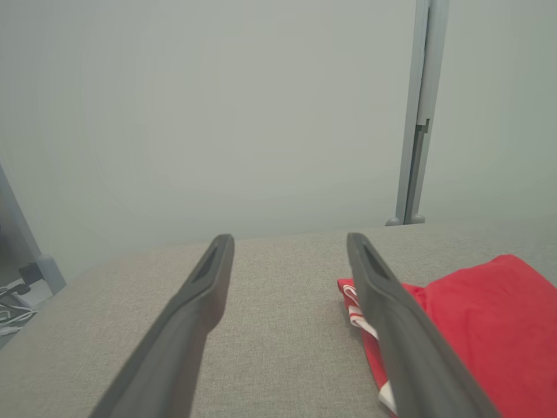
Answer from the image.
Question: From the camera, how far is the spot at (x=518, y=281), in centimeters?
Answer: Depth: 25.4 centimeters.

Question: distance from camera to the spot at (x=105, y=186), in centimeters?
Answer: It's 71.5 centimeters away.

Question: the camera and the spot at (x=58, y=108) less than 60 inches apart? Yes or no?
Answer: yes

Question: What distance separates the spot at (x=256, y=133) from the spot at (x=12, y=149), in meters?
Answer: My estimate is 0.558 meters.

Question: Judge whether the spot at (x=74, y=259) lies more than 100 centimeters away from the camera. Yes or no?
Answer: no

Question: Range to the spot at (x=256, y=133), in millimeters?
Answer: The spot at (x=256, y=133) sits about 693 millimeters away.

